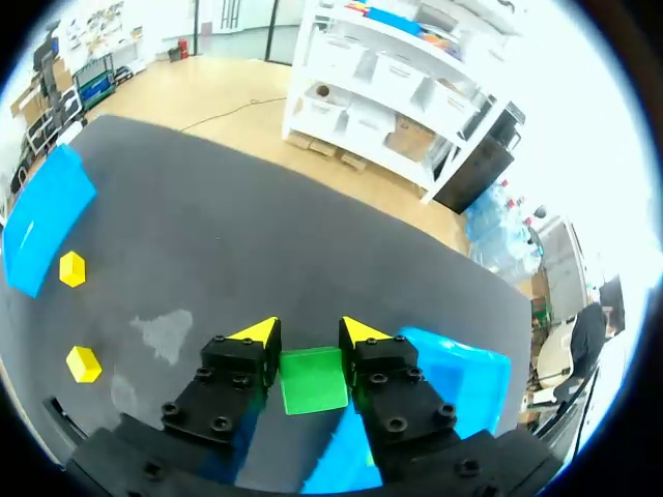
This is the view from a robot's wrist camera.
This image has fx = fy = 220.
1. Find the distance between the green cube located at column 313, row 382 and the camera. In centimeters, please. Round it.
10 cm
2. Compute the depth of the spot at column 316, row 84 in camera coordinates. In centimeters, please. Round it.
103 cm
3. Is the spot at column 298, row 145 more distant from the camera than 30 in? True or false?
True
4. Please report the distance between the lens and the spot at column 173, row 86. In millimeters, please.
1611 mm
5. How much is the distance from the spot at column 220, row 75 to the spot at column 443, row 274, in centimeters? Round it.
288 cm
